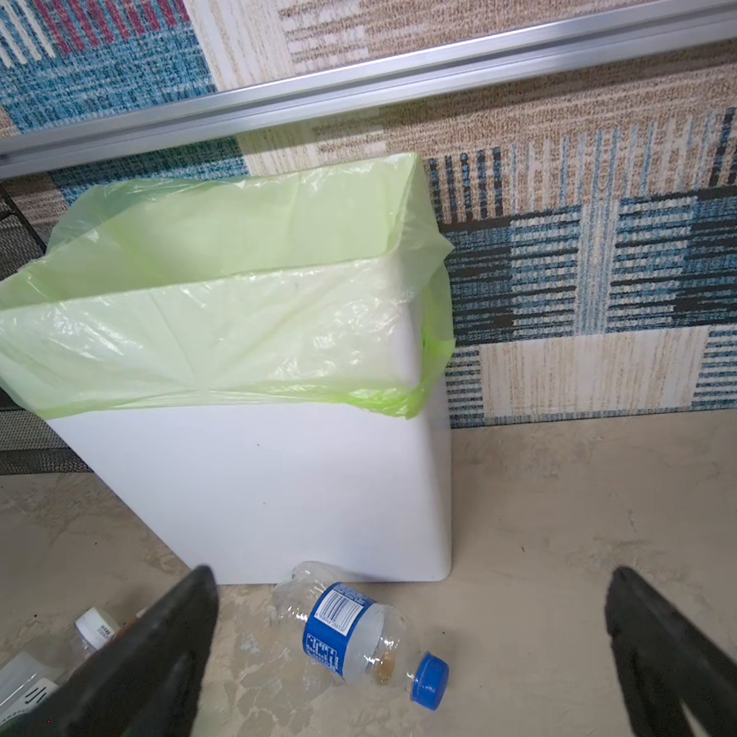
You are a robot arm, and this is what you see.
Prompt: If the white cap at x=98, y=625 were packed so it is in the same image column as the blue-capped bottle at x=352, y=633, would that mean pushing it left?
Response: No

Prompt: If the white cap at x=98, y=625 gets towed away from the middle of the image, which side goes first, left or right?
Response: Left

